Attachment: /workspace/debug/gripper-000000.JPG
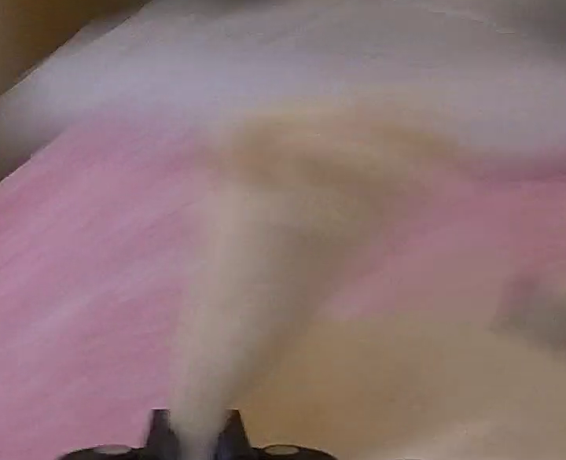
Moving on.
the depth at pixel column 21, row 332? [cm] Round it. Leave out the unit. 48
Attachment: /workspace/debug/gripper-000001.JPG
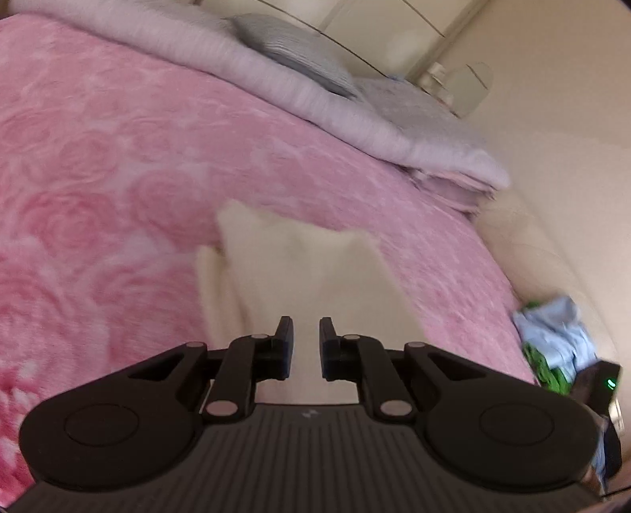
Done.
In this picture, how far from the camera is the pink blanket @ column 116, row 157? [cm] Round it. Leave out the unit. 30
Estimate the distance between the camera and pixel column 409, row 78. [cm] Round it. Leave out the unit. 207
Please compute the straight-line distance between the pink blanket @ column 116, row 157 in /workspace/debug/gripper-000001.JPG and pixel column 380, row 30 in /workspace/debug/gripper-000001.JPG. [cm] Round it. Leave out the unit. 227
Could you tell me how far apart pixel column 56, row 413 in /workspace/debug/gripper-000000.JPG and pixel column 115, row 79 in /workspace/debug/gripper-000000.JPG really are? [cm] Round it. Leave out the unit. 56
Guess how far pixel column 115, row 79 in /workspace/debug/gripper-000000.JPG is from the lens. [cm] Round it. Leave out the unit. 82
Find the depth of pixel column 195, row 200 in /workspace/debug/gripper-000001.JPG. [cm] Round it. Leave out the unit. 34
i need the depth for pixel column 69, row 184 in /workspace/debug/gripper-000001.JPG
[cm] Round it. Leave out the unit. 23
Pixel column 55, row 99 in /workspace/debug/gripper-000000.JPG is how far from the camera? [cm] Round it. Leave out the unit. 90
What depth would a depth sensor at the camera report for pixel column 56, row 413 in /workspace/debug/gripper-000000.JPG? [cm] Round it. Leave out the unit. 40
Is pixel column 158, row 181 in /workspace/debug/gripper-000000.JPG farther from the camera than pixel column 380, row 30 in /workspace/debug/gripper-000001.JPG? no
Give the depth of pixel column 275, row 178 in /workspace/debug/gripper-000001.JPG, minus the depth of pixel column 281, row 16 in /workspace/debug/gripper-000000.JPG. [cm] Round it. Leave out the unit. -32
